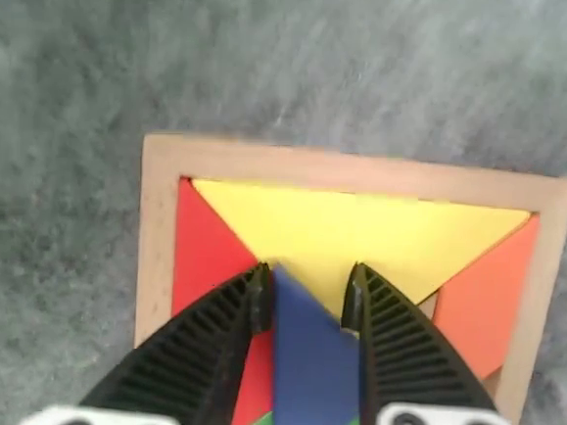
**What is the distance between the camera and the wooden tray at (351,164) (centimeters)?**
Roughly 12.6 cm.

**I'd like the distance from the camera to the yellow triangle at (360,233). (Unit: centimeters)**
Roughly 13.1 cm.

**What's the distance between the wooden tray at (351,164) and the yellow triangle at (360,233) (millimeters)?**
Roughly 21 mm.

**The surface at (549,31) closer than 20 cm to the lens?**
Yes.

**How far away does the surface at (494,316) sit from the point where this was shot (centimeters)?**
Roughly 14.1 cm.

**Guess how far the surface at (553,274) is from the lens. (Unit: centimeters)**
Roughly 13.8 cm.

